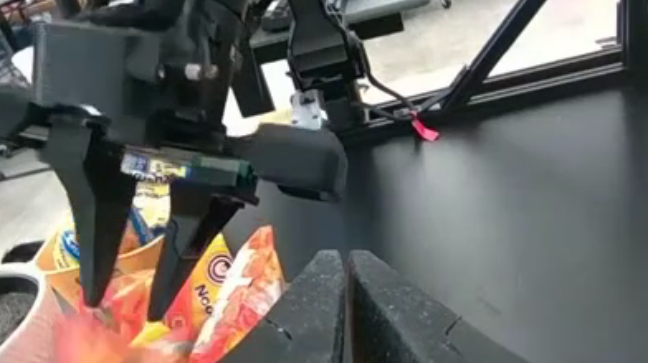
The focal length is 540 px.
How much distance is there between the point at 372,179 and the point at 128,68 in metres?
0.44

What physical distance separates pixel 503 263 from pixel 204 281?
24.5 cm

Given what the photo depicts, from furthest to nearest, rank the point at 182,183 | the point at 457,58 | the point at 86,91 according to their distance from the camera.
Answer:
1. the point at 457,58
2. the point at 182,183
3. the point at 86,91

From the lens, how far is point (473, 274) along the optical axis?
0.45 metres

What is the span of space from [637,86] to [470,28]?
293.8 cm

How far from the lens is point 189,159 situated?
237 millimetres

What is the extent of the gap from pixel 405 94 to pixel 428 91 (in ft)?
0.10

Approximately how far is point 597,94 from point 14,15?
4623mm

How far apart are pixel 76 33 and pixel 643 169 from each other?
1.626ft

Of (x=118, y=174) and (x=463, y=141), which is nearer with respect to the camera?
(x=118, y=174)

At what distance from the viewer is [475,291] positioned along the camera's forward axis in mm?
431

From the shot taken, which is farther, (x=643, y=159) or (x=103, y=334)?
(x=643, y=159)

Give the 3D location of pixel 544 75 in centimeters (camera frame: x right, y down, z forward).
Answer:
(27.6, -13.4, 68.6)

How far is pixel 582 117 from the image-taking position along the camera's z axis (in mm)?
603

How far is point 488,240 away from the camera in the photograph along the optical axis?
1.567 ft

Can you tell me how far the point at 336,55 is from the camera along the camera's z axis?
63.1cm

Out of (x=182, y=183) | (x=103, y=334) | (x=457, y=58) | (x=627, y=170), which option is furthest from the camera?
(x=457, y=58)

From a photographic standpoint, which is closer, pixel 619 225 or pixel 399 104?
pixel 619 225

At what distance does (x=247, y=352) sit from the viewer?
2.56 inches

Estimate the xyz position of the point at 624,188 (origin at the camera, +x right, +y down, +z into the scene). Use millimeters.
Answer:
(266, 7, 488)

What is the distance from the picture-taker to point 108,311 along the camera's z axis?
0.34m

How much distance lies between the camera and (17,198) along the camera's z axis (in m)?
3.12

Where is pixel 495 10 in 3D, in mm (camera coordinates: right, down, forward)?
(1102, -1109, 3518)
